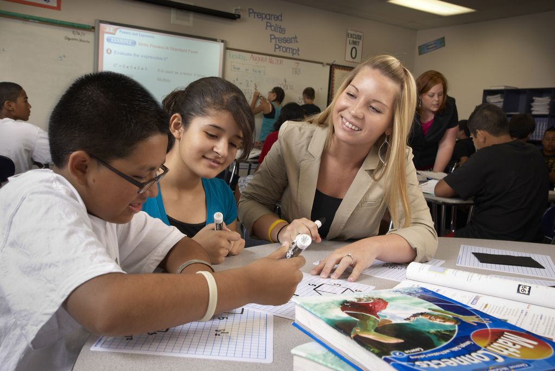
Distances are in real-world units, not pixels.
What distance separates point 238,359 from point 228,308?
9cm

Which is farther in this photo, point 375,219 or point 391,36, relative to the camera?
point 391,36

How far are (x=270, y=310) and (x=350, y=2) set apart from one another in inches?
262

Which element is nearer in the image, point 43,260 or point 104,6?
point 43,260

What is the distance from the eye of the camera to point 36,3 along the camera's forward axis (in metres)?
5.20

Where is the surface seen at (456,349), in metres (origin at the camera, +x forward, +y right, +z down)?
(0.55, 0.22, 0.20)

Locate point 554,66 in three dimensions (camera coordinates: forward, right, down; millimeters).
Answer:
(6391, 3972, -1704)

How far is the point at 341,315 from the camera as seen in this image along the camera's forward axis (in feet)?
2.07

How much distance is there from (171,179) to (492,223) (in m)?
2.25

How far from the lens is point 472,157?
296cm

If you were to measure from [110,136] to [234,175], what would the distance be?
3.46 meters

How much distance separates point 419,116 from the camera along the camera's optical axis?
11.9ft

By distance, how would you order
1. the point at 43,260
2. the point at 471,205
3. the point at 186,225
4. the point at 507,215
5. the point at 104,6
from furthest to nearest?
the point at 104,6 → the point at 471,205 → the point at 507,215 → the point at 186,225 → the point at 43,260

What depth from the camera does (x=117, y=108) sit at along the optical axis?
2.49 feet

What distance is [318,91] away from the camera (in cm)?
736

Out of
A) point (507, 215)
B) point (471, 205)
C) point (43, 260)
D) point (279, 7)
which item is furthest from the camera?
point (279, 7)

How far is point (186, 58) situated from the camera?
20.1 ft

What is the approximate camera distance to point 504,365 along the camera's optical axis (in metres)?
0.52

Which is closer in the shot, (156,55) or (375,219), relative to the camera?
(375,219)

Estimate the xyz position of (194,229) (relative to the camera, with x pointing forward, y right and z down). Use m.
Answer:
(1.44, -0.27, 0.14)

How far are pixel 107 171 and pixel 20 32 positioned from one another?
545 centimetres

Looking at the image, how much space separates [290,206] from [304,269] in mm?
530

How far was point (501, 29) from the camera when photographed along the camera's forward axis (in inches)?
275
